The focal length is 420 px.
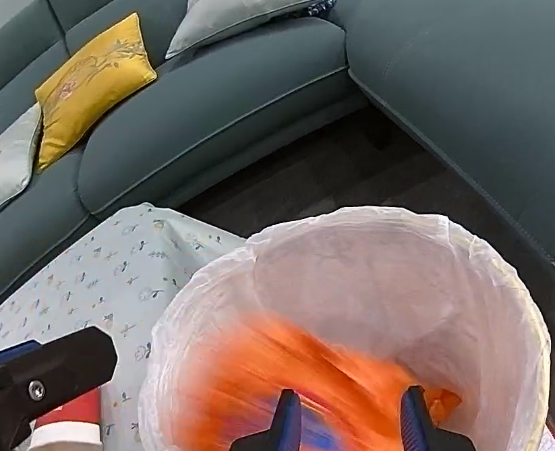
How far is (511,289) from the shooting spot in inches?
8.37

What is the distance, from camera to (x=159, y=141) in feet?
2.90

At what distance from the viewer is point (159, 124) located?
89.1 centimetres

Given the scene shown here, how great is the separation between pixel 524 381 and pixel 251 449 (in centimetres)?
16.7

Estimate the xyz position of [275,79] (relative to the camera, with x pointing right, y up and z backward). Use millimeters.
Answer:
(-13, 318, -875)

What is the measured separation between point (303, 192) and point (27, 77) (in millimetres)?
1102

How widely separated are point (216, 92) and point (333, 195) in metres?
0.40

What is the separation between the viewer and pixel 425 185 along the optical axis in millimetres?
957

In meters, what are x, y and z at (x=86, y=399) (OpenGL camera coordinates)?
(-0.164, -0.133, -0.299)

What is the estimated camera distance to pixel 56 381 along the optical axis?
100 mm

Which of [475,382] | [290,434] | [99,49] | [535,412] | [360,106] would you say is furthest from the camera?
[99,49]

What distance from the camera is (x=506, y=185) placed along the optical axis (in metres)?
0.44

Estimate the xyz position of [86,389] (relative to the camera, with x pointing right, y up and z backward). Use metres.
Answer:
(-0.061, -0.047, -0.113)

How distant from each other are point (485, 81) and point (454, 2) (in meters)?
0.33

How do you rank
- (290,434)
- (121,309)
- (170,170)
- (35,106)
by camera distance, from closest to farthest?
(290,434), (121,309), (170,170), (35,106)

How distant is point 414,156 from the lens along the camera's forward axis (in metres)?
1.05

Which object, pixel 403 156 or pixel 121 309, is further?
pixel 403 156

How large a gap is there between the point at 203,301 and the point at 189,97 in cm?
70.2

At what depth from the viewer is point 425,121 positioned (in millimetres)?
593

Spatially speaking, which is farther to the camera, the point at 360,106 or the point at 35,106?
the point at 35,106

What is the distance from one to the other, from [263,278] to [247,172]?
97.8 cm

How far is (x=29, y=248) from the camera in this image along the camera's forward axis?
2.973 ft

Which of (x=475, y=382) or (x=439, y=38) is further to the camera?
(x=439, y=38)
